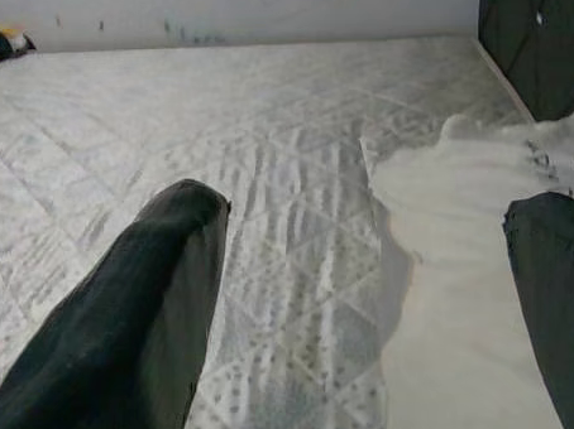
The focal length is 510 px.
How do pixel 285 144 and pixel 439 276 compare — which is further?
pixel 285 144

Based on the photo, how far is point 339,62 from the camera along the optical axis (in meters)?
1.239

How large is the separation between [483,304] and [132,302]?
0.385m

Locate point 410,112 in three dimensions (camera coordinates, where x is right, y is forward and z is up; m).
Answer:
(0.241, 0.989, 0.200)

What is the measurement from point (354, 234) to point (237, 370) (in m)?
0.257

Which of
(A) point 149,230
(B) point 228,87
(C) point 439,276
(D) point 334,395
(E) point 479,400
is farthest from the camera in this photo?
(B) point 228,87

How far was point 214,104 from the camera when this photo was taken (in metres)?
1.105

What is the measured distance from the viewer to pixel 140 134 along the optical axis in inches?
40.28

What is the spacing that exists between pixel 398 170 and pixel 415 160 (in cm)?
2.4

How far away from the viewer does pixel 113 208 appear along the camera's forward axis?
32.27 inches

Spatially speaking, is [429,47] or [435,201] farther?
[429,47]

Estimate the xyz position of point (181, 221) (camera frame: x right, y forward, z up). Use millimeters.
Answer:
(-16, 80, -1)

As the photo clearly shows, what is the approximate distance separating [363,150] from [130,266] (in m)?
0.845

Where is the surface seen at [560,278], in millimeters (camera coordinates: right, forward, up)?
(44, 80, -10)

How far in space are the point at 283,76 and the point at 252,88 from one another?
0.090 m

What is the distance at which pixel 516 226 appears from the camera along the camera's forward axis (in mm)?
100

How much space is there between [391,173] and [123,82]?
84.6 cm

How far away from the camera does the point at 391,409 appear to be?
1.341ft

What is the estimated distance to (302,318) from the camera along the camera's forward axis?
60.5cm

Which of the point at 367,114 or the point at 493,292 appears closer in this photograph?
the point at 493,292

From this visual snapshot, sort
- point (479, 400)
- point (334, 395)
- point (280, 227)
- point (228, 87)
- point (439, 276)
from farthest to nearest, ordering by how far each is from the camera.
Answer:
point (228, 87) > point (280, 227) > point (334, 395) > point (439, 276) > point (479, 400)

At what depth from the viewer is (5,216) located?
0.835 m

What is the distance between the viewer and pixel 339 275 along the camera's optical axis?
65.7 centimetres
